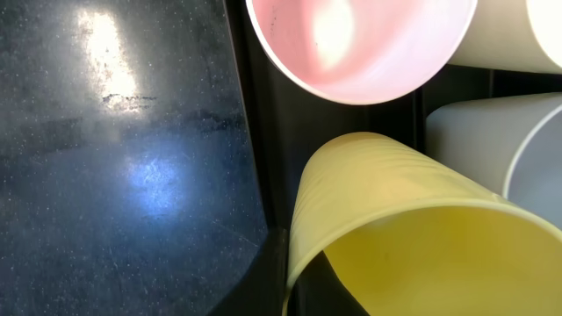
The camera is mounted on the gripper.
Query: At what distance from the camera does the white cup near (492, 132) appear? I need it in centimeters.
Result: It's about 13 centimeters away.
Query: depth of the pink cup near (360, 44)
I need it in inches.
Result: The depth is 7 inches.
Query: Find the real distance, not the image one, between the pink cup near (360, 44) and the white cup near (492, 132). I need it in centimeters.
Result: 8 centimeters or so.
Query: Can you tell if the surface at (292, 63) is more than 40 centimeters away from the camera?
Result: no
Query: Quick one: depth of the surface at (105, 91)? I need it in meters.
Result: The camera is 0.17 meters from the surface at (105, 91).
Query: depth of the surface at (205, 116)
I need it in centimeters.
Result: The camera is 18 centimeters from the surface at (205, 116).
